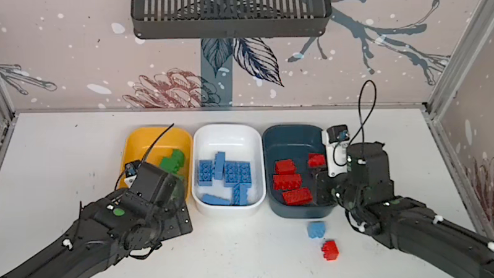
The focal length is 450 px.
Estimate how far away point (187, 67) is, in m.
1.184
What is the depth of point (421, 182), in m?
1.072
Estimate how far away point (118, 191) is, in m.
0.672
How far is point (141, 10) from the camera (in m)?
0.955
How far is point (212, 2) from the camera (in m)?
1.075
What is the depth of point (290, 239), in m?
0.988
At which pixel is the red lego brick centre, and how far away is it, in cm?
(298, 197), 102.8 cm
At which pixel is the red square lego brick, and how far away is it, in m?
(282, 167), 1.076 m
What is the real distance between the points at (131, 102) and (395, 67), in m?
0.715
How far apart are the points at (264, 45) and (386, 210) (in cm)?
59.9
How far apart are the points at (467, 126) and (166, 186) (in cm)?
86.3
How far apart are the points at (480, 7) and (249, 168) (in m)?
0.640
